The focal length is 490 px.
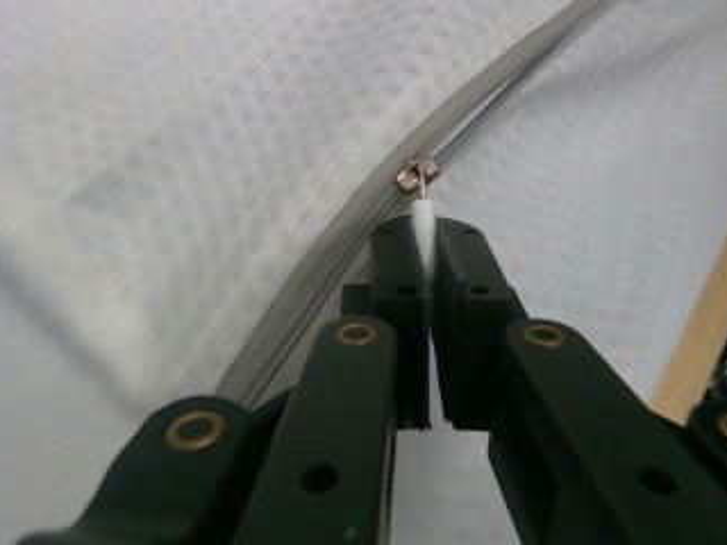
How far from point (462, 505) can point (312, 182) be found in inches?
3.76

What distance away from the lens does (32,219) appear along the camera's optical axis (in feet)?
0.38

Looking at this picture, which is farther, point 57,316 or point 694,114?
point 694,114

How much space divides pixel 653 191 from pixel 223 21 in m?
0.17

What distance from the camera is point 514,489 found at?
7.3cm

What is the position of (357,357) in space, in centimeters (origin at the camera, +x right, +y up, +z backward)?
(-0.1, -1.2, -7.2)

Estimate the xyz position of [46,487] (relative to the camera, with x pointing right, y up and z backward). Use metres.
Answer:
(-0.062, -0.042, -0.099)

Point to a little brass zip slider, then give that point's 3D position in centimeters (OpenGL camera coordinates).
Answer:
(414,175), at (1.6, 2.9, -15.0)

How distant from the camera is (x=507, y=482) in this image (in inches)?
2.98

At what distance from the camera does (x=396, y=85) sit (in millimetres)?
166

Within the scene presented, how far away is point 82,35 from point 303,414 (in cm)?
13.1

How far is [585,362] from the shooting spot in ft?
0.22

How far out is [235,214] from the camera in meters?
0.13

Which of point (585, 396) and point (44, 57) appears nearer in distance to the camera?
point (585, 396)

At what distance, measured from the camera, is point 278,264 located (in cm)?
12.8

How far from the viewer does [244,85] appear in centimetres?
14.7

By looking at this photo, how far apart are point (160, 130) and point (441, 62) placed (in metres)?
0.10

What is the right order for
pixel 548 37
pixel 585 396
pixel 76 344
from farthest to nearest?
pixel 548 37
pixel 76 344
pixel 585 396
